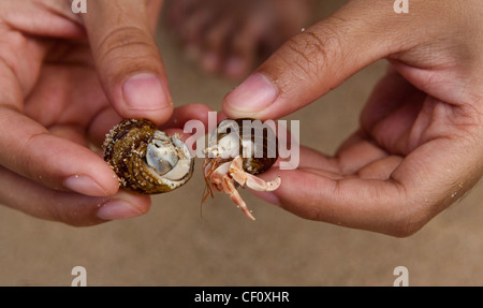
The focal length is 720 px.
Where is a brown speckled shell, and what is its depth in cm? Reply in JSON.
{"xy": [133, 157], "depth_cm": 19.7}
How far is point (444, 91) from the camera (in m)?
0.21
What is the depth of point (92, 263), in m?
0.28
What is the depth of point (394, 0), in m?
0.20
